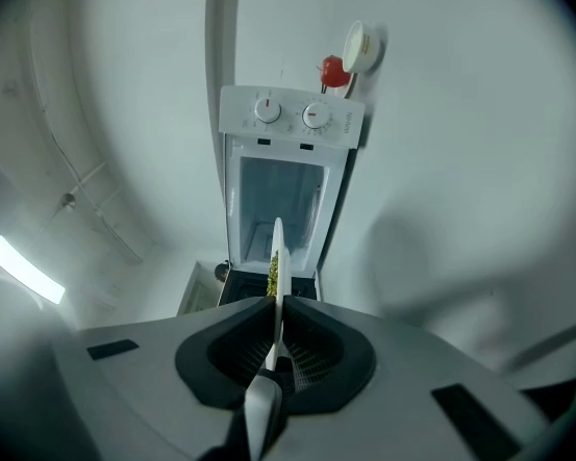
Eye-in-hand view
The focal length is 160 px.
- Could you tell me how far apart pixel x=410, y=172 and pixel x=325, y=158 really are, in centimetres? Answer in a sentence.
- The vector from pixel x=410, y=172 to pixel x=325, y=158 has a length of 16.6 centimetres.
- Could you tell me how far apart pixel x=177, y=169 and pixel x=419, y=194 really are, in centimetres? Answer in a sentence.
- The vector from pixel x=177, y=169 to pixel x=419, y=194 has a length of 176.4 centimetres.
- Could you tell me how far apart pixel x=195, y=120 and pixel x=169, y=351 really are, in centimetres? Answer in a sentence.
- The vector from pixel x=195, y=120 to pixel x=169, y=351 has a length of 144.6 centimetres.
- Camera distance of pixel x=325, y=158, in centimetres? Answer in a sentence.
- In this image, the depth of pixel x=325, y=158 is roughly 27.9 centimetres.
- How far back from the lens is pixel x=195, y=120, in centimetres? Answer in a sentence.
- The range from the camera to pixel x=195, y=120 is 94.6 centimetres.
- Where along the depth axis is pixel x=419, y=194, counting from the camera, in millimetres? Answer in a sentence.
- The camera sees pixel x=419, y=194 at a depth of 136 millimetres.
